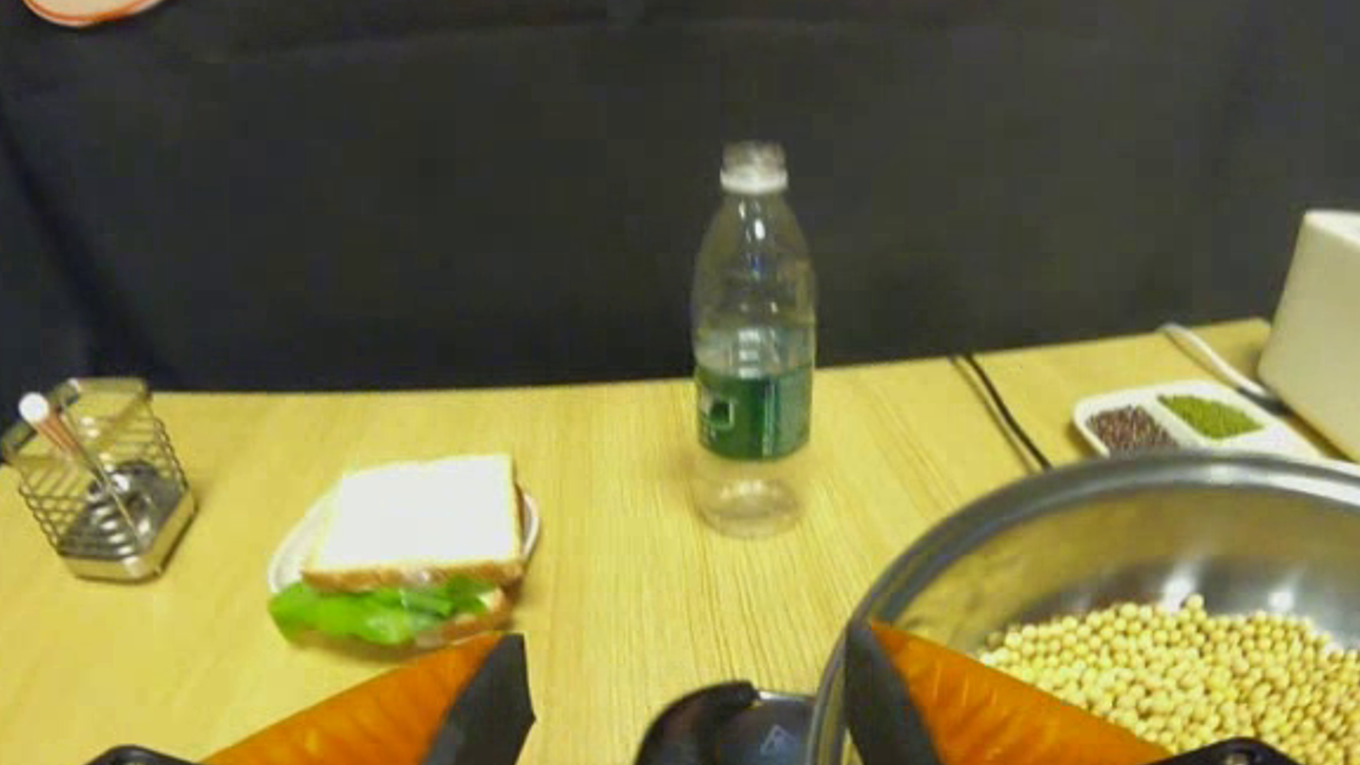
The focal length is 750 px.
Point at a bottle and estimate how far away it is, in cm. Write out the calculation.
Location: (749, 267)
Edges: (692, 338), (813, 338)
Apparent size = 813 - 692 = 121 px
Real size ≈ 5.4 cm
Depth = focal length × real size / apparent size = 750 × 5.4 / 121 = 33.5 cm
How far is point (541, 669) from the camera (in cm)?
28.5
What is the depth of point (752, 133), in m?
0.57
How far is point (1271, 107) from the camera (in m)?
0.55
